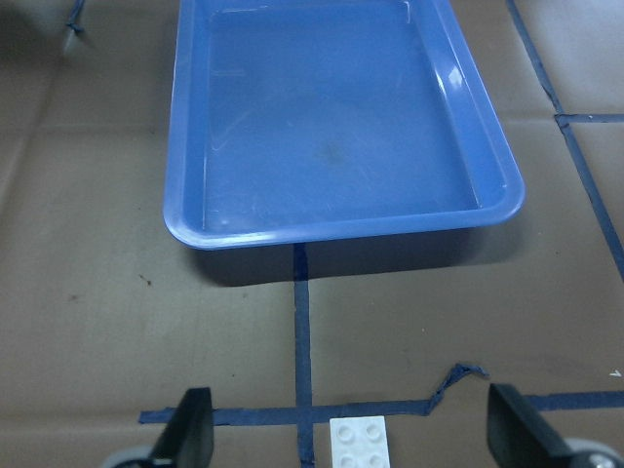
> how far forward along the gripper's axis is the blue tray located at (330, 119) relative to the finger tips
The blue tray is 10.3 inches ahead.
> Should the gripper go up or down in the onboard camera view so it's aimed squarely at the blue tray?
Should be up.
